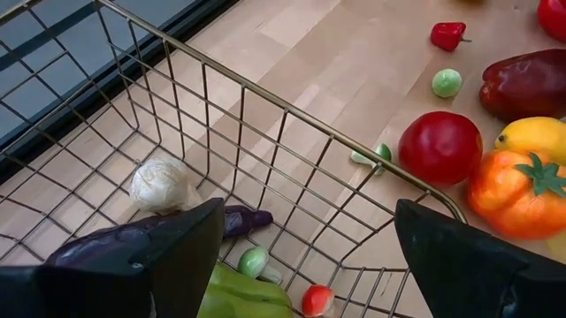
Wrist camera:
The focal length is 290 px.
Operator: A tight bounding box around the whitish garlic-like bulb located at <161, 185> must grow to also include the small green ball located at <447, 83>. Which side edge has to be pushed outward, the right or left one? Format: JSON
Robot: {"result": "right"}
Operator: To set a cup at the far right of the pair in the image, next to which object should it go, the whitish garlic-like bulb located at <161, 185> or the small green ball located at <447, 83>? Format: JSON
Robot: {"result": "the small green ball"}
Operator: In a top-to-bottom list of what's in the photo, would the green pepper located at <243, 299> be placed after the long purple eggplant located at <240, 217>? Format: JSON
Robot: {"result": "yes"}
